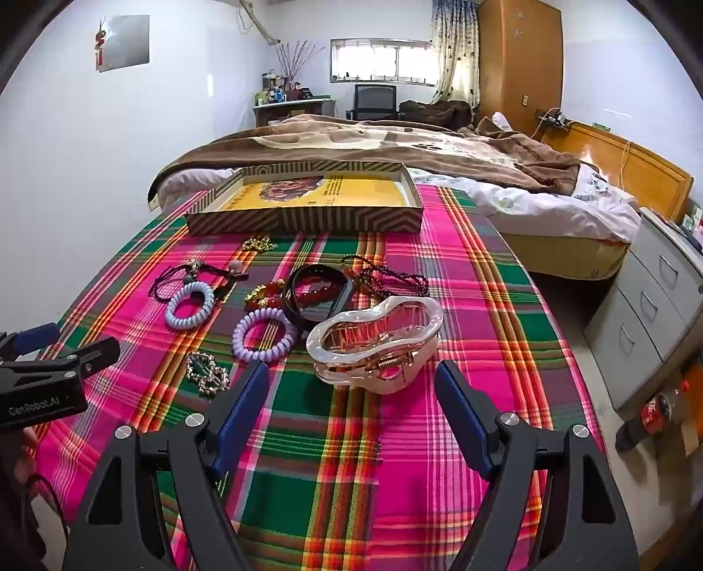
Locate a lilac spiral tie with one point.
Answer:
[265,335]

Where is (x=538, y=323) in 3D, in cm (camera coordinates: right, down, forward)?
(17.6, 2.7, 20.6)

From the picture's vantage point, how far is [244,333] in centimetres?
20.2

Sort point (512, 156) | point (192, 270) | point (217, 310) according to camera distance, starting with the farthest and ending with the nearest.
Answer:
point (512, 156) > point (192, 270) > point (217, 310)

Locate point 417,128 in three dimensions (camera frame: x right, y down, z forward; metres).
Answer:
(0.503, -1.235, 1.686)

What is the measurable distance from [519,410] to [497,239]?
0.811ft

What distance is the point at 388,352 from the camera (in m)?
0.155

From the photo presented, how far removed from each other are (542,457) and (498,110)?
2403 millimetres

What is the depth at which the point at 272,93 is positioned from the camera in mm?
2113

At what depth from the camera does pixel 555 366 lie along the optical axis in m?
0.169

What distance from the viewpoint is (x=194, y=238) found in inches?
13.17

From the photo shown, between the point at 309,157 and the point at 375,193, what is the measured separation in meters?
0.499

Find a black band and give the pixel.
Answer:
[314,299]

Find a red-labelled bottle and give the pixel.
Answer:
(655,413)

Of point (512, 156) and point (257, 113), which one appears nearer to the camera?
point (512, 156)

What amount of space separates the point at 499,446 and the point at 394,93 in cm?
296.4

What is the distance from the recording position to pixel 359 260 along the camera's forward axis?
0.281 m

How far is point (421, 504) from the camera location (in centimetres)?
10.9

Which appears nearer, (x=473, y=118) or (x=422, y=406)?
(x=422, y=406)

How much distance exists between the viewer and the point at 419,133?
1.480m
